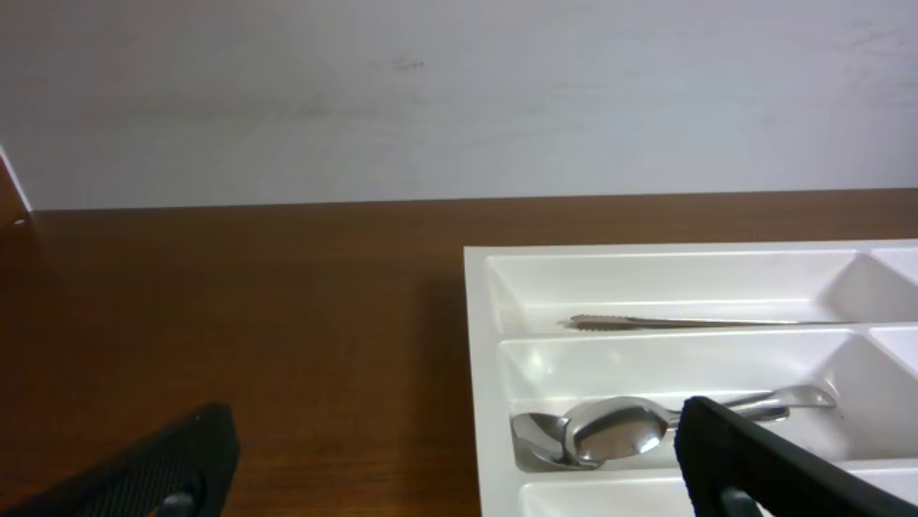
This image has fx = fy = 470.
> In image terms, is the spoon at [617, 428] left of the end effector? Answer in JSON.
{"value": false}
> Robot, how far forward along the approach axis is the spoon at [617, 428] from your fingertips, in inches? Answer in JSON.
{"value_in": 5.7}
